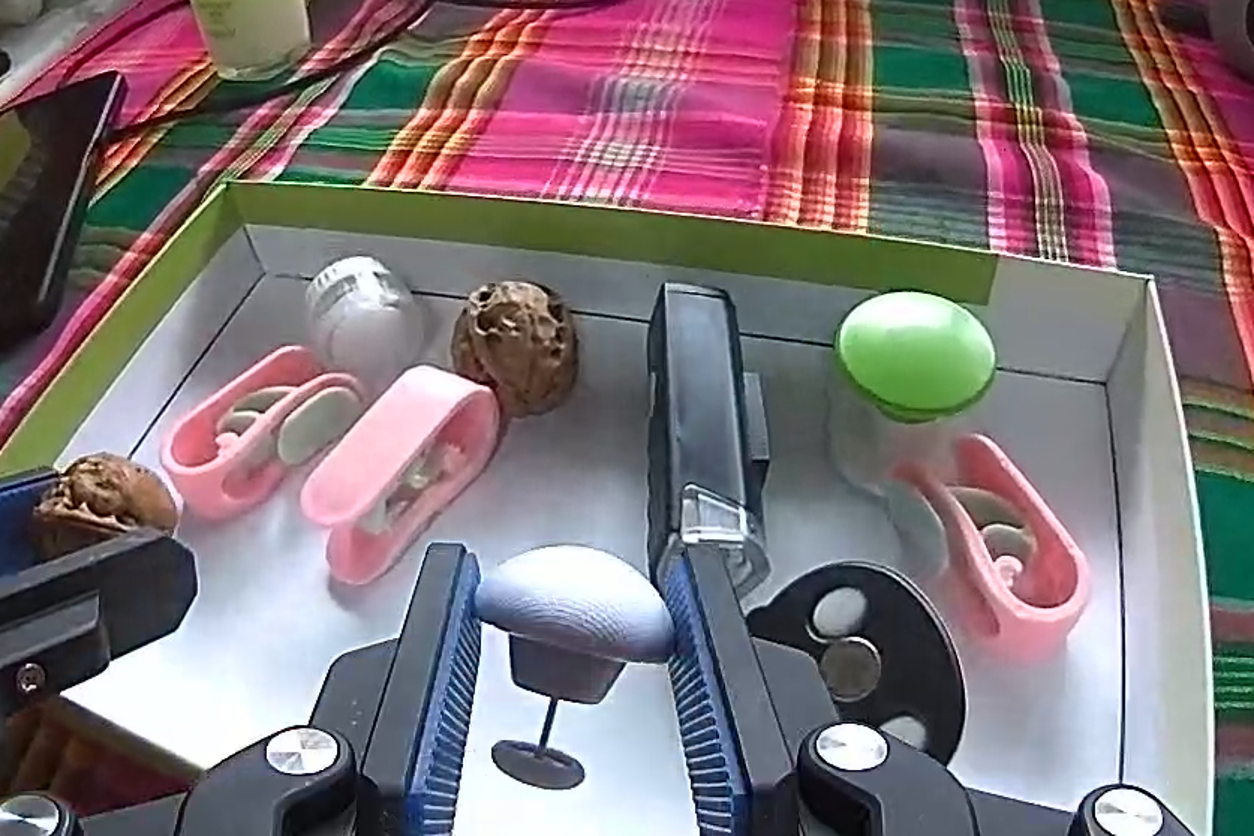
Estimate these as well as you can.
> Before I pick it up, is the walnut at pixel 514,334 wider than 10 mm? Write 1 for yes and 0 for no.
1
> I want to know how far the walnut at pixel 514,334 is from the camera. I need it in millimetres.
About 200 mm
